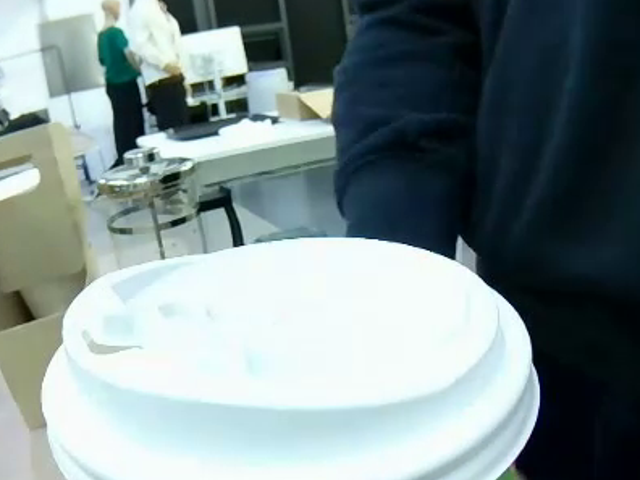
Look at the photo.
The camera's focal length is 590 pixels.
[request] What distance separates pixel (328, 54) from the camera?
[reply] 664.4 cm, roughly.
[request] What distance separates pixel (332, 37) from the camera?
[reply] 662.7 cm, roughly.
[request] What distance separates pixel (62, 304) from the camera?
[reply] 52.2 cm, roughly.
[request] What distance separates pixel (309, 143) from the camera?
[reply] 156.2 cm, roughly.
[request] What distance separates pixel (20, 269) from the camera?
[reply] 47.6 cm, roughly.
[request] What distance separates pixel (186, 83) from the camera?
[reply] 471.7 cm, roughly.
